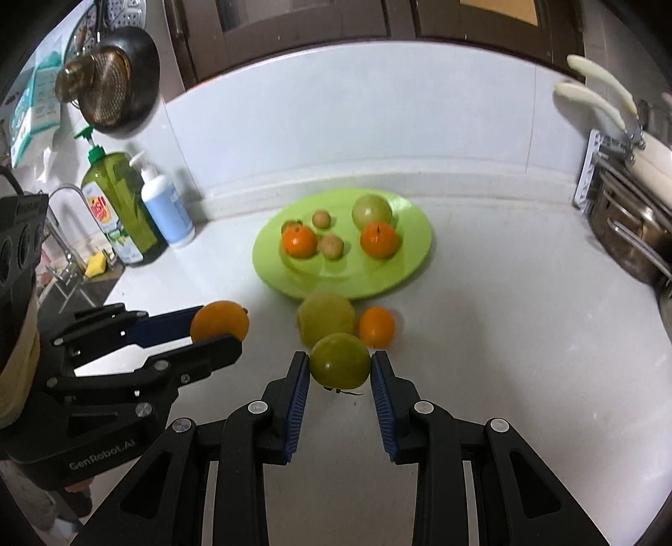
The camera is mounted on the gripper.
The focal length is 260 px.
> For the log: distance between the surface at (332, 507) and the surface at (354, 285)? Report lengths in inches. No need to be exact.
8 in
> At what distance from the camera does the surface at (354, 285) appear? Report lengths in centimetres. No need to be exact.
25 cm
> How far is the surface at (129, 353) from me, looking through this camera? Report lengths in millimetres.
250 mm
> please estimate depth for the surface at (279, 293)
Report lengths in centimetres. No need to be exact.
28 cm
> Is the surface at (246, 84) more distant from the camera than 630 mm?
no
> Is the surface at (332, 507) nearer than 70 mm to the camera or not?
no
